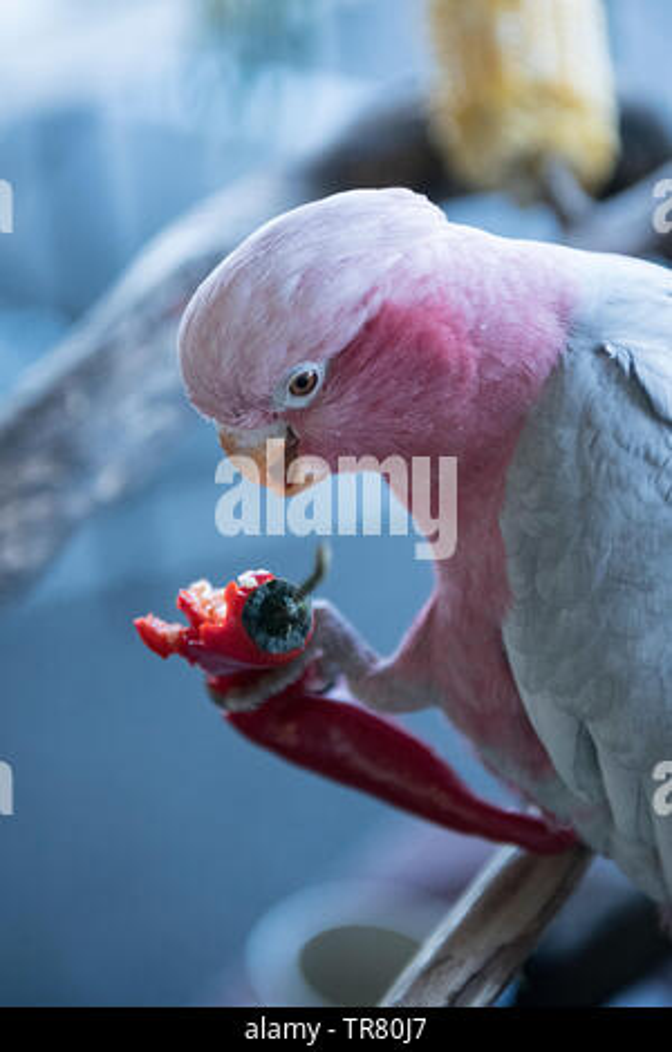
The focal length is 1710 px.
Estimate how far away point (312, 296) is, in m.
0.285
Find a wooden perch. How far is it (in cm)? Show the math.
Location: (489, 932)
Edges: (381, 1006), (581, 847)
Size in pixels = sqrt((581 - 381)^2 + (1006 - 847)^2) = 256 px
Physical size: about 5.5 cm
Depth = focal length * physical size / size in pixels = 1710 * 5.5 / 256 = 36.7 cm
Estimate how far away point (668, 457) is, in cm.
30.4
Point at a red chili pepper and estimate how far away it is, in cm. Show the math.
Location: (319, 719)
Edges: (180, 603), (552, 853)
Size in pixels = sqrt((552 - 180)^2 + (853 - 603)^2) = 448 px
Physical size: about 9.5 cm
Depth = focal length * physical size / size in pixels = 1710 * 9.5 / 448 = 36.3 cm
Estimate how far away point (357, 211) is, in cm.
29.3
